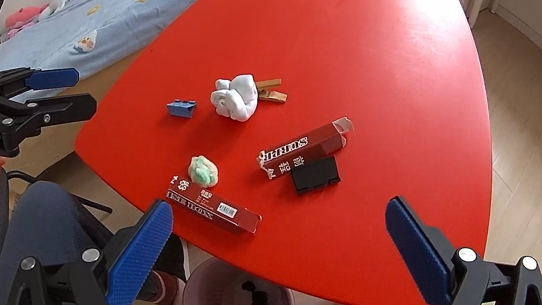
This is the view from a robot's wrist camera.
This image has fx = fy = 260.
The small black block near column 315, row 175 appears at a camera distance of 0.225 m.
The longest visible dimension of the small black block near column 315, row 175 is 0.040 m.
